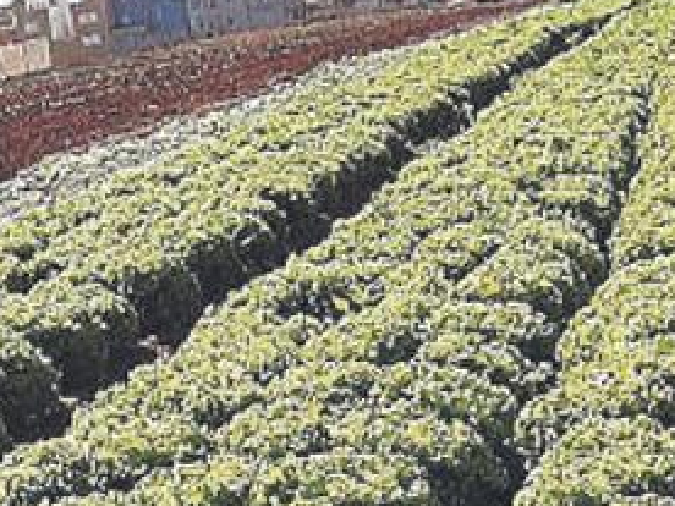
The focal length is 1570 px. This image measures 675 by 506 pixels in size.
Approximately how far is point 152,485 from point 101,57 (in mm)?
72652

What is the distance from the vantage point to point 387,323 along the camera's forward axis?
9.94 meters

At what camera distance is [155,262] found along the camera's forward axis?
13818 millimetres

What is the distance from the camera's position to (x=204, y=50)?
67.2 metres

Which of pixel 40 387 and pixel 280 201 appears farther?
pixel 280 201

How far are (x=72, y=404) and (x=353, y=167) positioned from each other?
7.37 metres

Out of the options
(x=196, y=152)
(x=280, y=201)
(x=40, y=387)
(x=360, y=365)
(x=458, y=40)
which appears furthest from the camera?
(x=458, y=40)

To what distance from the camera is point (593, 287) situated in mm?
11713

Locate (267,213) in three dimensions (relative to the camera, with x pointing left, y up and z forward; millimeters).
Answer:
(724, 402, 16181)

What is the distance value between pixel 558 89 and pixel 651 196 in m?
10.1

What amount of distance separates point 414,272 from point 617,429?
429 centimetres

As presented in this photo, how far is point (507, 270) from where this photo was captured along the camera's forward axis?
11.0m

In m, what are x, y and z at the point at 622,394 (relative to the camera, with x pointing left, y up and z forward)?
(-1.34, -0.67, 7.66)

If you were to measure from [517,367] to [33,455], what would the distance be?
2.82 metres

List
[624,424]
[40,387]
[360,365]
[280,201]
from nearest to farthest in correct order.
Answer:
[624,424] < [360,365] < [40,387] < [280,201]

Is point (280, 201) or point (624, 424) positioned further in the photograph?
point (280, 201)

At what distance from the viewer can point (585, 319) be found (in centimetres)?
967

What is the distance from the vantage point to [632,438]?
7.08m

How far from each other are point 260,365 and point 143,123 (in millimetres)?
28071

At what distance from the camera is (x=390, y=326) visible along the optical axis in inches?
390

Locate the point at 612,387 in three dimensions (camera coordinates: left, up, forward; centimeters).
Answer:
(-132, -65, 782)

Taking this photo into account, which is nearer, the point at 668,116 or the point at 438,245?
the point at 438,245

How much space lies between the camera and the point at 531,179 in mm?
14768
